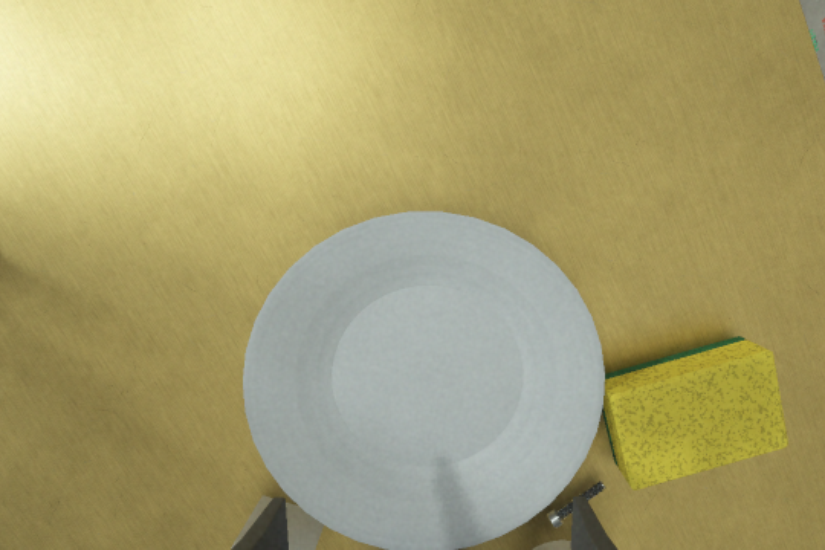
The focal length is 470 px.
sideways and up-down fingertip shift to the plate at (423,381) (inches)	left: 0.4, then up: 0.1
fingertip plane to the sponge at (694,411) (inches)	3.8
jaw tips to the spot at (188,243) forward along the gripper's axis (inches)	4.6
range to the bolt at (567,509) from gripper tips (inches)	6.4
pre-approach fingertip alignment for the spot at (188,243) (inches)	left: 5.5, then up: 3.3
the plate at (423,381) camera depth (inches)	10.7
